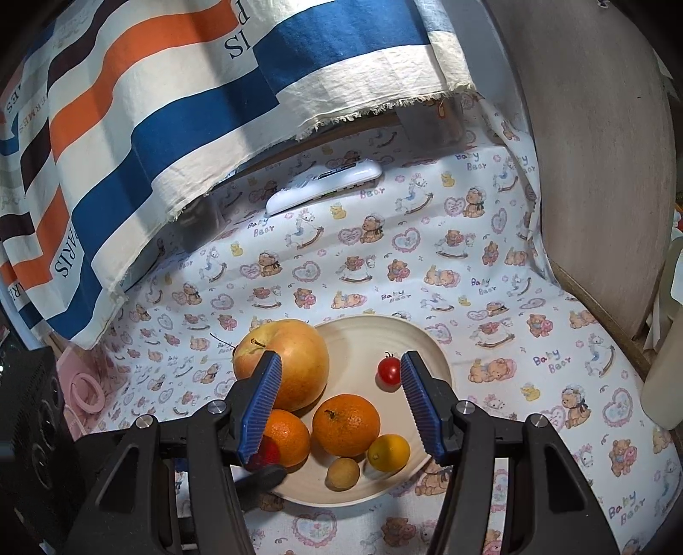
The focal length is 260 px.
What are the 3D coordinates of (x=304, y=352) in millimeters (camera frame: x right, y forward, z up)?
(-29, 201, -51)

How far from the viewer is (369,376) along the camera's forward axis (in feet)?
0.773

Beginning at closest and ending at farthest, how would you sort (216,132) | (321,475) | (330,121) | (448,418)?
(448,418) → (321,475) → (330,121) → (216,132)

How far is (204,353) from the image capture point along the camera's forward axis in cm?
37.6

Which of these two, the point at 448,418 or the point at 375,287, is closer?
the point at 448,418

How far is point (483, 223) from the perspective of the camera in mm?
285

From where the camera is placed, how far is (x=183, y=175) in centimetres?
21.1

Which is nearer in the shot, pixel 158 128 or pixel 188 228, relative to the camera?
pixel 158 128

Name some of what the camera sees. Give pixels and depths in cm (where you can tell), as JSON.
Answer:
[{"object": "small brown fruit", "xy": [342, 472], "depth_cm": 14.7}, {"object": "apple", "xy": [287, 362]}]

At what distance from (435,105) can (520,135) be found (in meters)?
0.117

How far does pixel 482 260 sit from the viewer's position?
0.308 meters

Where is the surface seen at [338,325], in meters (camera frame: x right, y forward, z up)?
(-0.003, 0.284, -0.041)

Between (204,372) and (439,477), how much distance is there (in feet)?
1.100

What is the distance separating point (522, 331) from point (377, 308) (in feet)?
0.569

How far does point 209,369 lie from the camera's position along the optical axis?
1.103 feet

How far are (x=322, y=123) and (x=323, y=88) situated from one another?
34 millimetres

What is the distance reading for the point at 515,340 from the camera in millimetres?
214

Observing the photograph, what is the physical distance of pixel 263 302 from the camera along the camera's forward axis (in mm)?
362
